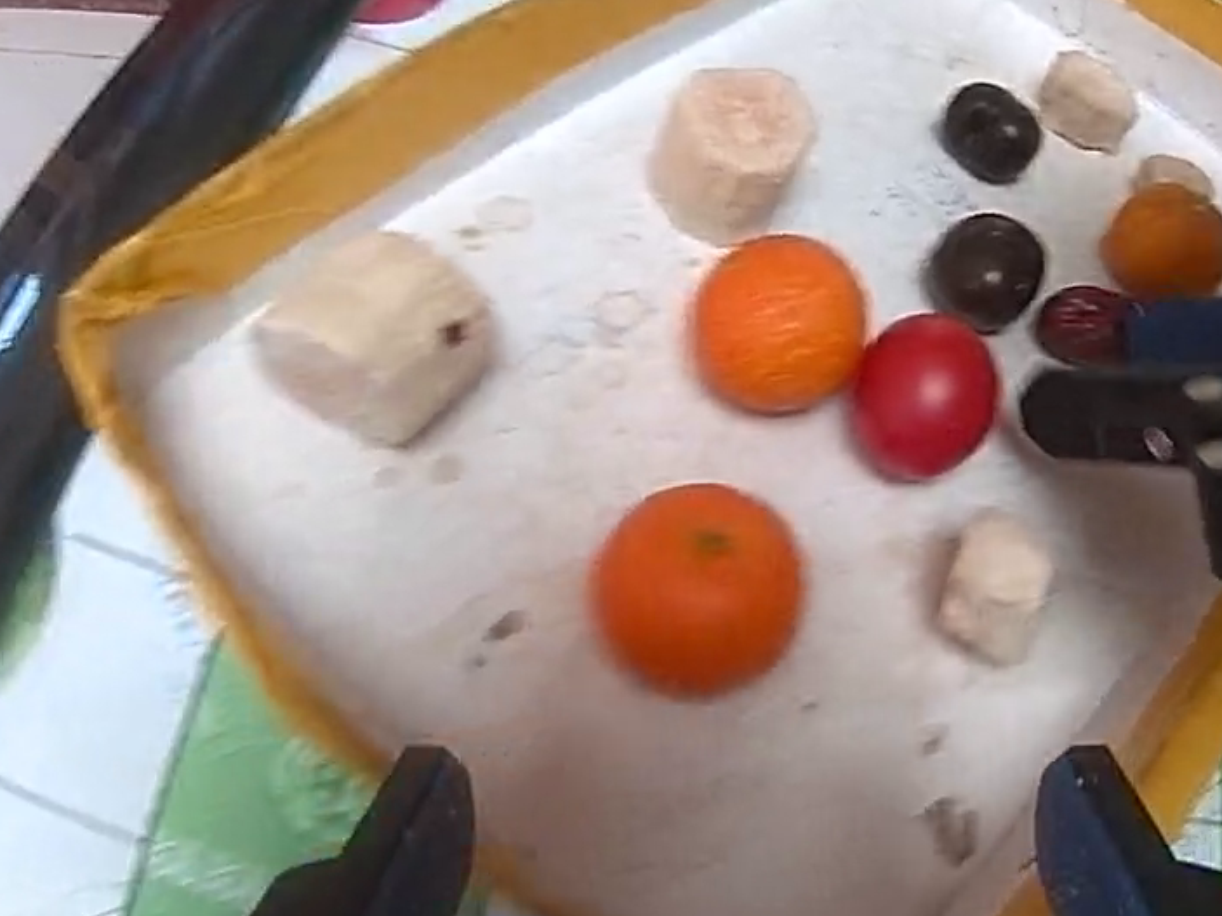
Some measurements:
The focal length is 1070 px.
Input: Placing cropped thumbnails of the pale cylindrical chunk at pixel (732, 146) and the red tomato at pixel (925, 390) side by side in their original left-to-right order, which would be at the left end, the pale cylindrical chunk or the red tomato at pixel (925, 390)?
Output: the pale cylindrical chunk
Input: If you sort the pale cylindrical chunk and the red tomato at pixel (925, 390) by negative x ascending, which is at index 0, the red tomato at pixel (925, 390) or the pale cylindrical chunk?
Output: the red tomato
